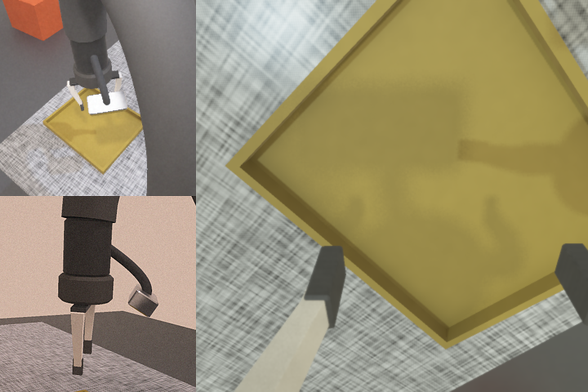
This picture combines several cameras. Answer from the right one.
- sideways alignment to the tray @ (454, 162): 1.7 centimetres right.
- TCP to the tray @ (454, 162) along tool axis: 11.4 centimetres.
